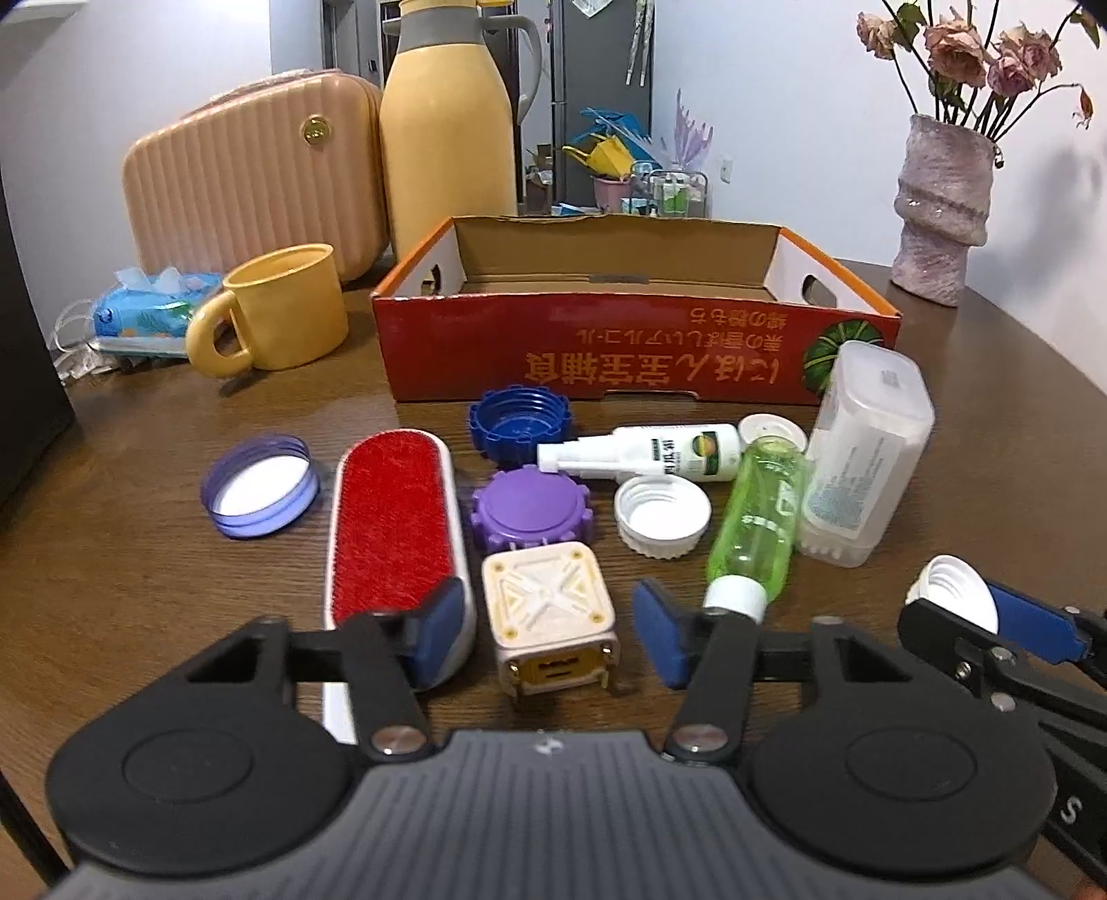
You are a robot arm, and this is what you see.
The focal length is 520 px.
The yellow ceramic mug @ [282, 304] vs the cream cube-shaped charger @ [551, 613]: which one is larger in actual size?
The yellow ceramic mug.
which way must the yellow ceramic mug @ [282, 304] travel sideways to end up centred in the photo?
Right.
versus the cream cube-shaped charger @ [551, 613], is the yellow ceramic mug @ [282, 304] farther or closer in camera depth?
Farther.
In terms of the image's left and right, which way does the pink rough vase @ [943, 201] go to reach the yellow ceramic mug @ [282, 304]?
Left.
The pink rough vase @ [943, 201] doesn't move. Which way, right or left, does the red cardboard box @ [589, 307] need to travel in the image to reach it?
Right.
